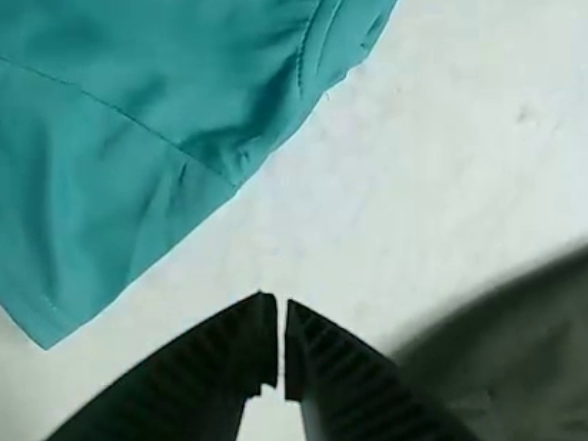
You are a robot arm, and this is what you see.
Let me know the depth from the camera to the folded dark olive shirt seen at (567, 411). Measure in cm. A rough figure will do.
30
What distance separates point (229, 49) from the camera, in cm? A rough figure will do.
27
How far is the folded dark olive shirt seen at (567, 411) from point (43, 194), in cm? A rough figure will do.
25
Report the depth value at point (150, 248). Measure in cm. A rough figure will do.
26
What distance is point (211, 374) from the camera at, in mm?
108
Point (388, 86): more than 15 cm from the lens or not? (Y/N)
Y
